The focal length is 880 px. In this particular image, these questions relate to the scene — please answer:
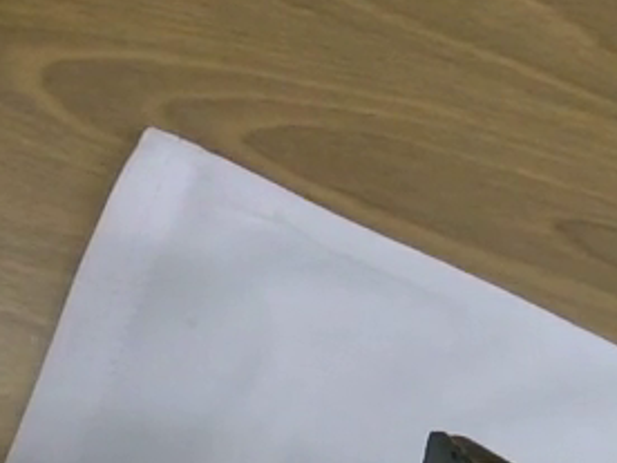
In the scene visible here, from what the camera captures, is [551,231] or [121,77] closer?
[121,77]

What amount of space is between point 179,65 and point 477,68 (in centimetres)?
8.7

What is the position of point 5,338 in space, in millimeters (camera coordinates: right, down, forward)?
(-77, 27, 214)

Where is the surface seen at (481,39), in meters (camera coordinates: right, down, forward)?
(0.050, -0.055, 0.271)

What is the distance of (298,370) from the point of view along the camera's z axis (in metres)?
0.234

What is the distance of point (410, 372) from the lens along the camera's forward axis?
9.55 inches

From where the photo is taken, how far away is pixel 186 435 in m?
0.221

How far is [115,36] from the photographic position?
0.788ft

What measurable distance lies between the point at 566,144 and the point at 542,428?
0.084 meters

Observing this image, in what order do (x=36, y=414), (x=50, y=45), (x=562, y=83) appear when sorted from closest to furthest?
(x=36, y=414)
(x=50, y=45)
(x=562, y=83)

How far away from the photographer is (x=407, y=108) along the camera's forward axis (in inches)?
10.23

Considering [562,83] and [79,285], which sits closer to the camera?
[79,285]

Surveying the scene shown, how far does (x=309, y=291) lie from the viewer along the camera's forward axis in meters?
0.240

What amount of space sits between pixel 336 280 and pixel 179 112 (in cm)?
6.2

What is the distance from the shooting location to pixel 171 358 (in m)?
0.225

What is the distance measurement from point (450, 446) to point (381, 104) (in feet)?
0.456

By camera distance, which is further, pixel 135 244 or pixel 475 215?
pixel 475 215

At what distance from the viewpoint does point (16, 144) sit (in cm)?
22.6

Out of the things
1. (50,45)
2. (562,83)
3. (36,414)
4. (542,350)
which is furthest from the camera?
(562,83)

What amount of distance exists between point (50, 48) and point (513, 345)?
0.496 feet

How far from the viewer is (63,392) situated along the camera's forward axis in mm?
215

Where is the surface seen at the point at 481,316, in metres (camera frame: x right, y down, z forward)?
(0.049, 0.025, 0.252)

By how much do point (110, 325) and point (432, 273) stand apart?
0.091m
